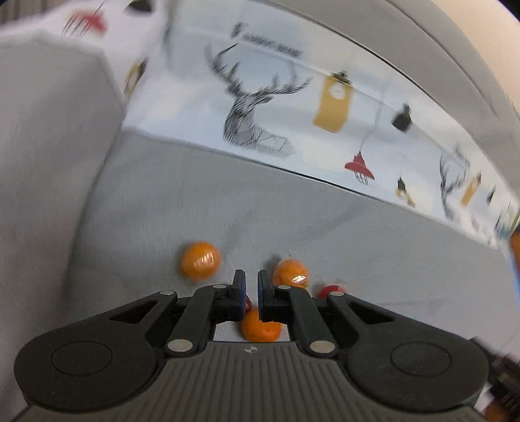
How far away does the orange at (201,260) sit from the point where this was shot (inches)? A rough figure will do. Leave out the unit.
9
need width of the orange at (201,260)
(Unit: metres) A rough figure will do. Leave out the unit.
0.04
